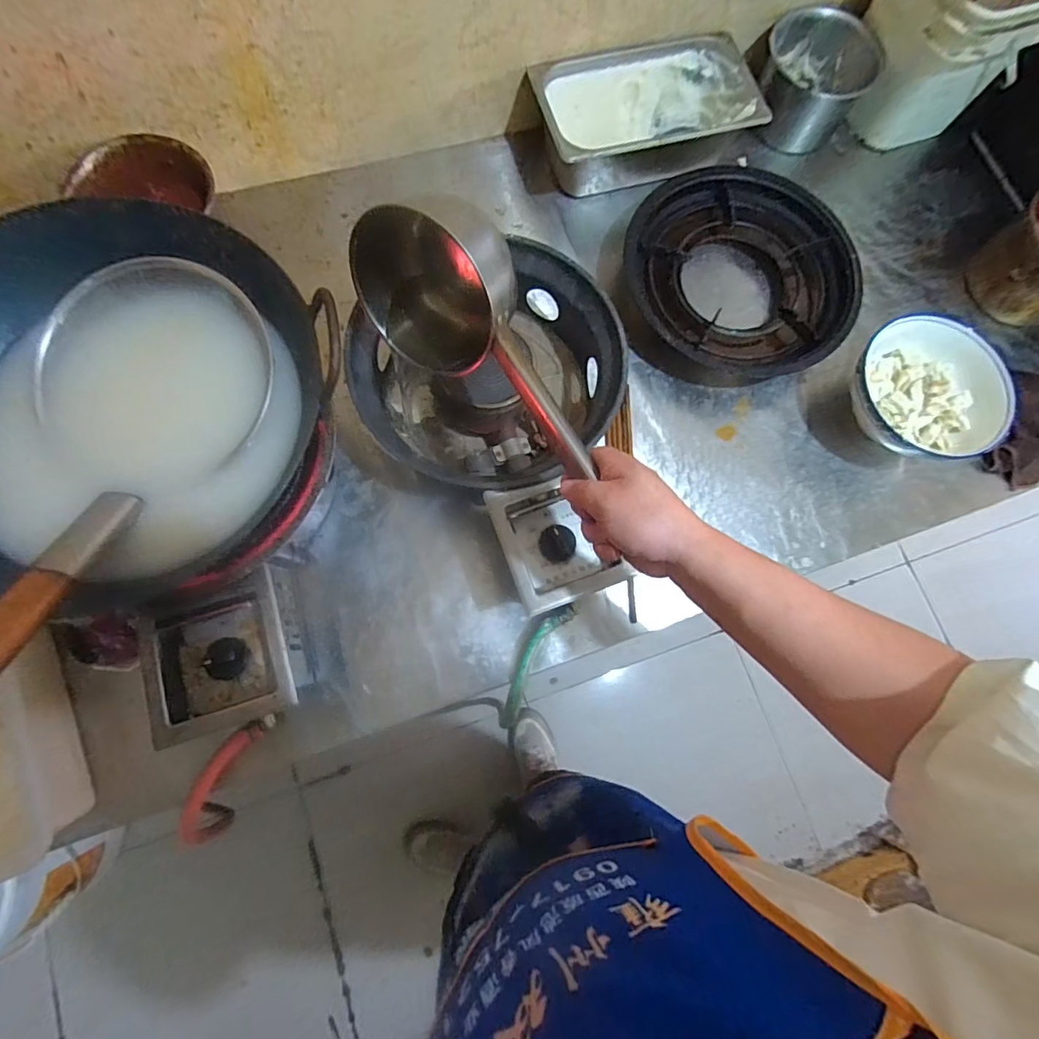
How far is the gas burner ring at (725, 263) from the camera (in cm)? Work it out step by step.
Opposite edges: (619, 276), (863, 276)
Physical size ≈ 35.3 cm
Apparent size = 863 - 619 = 244 px
Focal length ≈ 520 px
Distance = focal length · physical size / apparent size = 520 · 35.3 / 244 = 75.2 cm
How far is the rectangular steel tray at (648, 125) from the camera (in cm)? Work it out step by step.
Opposite edges: (545, 140), (761, 93)
Physical size ≈ 33.4 cm
Apparent size = √((761 - 545)² + (140 - 93)²) = 221 px
Distance = focal length · physical size / apparent size = 520 · 33.4 / 221 = 78.6 cm
